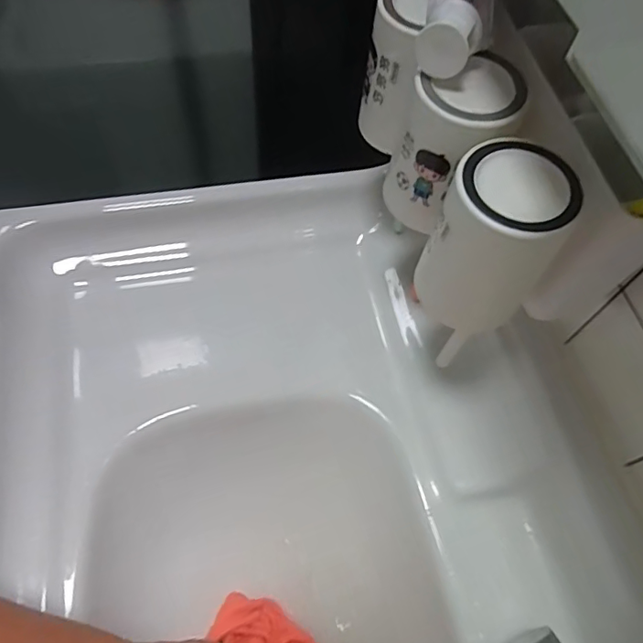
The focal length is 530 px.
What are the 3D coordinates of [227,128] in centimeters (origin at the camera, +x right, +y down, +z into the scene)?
(-13.3, -27.3, 74.2)

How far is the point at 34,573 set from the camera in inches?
19.09

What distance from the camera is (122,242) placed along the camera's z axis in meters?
0.510

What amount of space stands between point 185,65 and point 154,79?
0.140 ft

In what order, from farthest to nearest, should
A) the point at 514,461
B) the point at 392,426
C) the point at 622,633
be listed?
the point at 392,426 → the point at 514,461 → the point at 622,633

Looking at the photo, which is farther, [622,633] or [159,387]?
[159,387]

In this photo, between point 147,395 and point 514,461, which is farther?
point 147,395

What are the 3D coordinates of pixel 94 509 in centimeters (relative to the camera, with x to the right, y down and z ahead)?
(-21.7, 17.9, 49.9)

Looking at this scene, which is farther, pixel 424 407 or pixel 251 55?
pixel 251 55

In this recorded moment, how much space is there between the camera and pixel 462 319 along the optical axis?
0.376 m

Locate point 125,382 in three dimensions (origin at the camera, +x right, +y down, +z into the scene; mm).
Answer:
(-189, 59, 505)

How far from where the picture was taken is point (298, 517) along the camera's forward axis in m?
0.522

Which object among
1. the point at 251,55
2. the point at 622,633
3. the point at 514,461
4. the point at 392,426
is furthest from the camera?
the point at 251,55

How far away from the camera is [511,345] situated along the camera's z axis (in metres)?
0.454

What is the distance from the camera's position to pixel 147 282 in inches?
20.28

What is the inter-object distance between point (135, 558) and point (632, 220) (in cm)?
50.2

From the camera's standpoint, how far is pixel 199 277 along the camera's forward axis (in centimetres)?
52.7

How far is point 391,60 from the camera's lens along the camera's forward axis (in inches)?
13.96

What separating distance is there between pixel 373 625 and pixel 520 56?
481mm

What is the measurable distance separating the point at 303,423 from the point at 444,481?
14.1 cm

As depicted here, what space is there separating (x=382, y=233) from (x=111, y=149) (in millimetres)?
430

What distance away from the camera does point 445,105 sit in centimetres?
30.6

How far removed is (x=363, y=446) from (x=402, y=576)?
0.403ft
